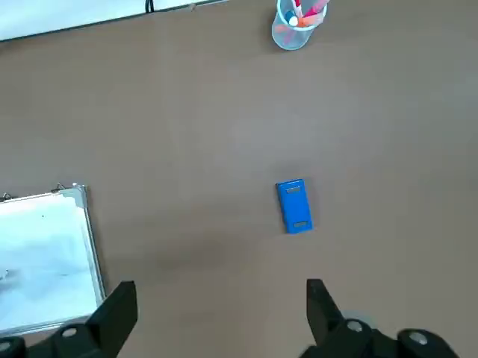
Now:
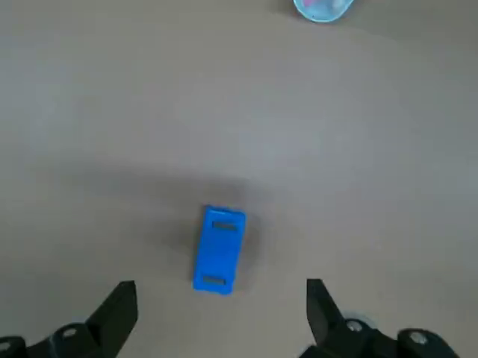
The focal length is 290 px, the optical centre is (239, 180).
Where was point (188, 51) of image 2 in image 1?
[228, 98]
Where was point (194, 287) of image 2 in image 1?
[290, 233]
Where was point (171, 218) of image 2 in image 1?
[258, 200]
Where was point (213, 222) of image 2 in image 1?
[286, 190]
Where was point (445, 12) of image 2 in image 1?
[367, 12]
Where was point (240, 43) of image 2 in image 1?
[256, 81]
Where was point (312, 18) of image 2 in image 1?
[292, 49]
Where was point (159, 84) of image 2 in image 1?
[219, 125]
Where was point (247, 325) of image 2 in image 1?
[330, 246]
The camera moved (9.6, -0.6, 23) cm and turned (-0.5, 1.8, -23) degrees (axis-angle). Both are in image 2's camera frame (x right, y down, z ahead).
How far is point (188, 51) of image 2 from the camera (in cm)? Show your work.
Same point in image 1: (228, 98)
Lens distortion: small
Corrected for the turn = (228, 98) rotated by (0.5, -1.8, 23) degrees = (253, 96)
Shift in x = 253 - 188 = 65 px
Pixels from centre = 253 - 239 = 14 px
Depth = (focal length * move right - pixels from centre * move ahead) / shift = (290 * 9.6 - 14 * 23) / 65 = (2784 - 322) / 65 = 2462 / 65 = 37.9 cm
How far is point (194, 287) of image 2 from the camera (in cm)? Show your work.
Same point in image 1: (290, 233)
Lens distortion: small
Corrected for the turn = (290, 233) rotated by (0.5, -1.8, 23) degrees = (257, 244)
Shift in x = 257 - 194 = 63 px
Pixels from centre = 257 - 239 = 18 px
Depth = (focal length * move right - pixels from centre * move ahead) / shift = (290 * 9.6 - 18 * 23) / 63 = (2784 - 414) / 63 = 2370 / 63 = 37.6 cm
